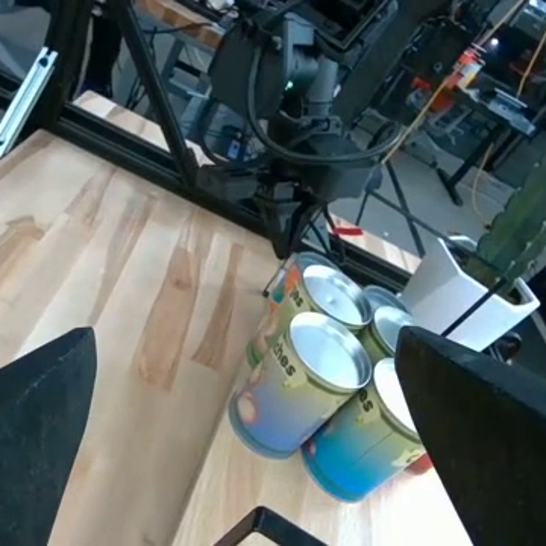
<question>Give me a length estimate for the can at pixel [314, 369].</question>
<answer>It measures roughly 11.4 centimeters.</answer>
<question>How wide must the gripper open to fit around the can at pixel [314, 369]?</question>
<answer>Something like 6.2 centimeters.</answer>
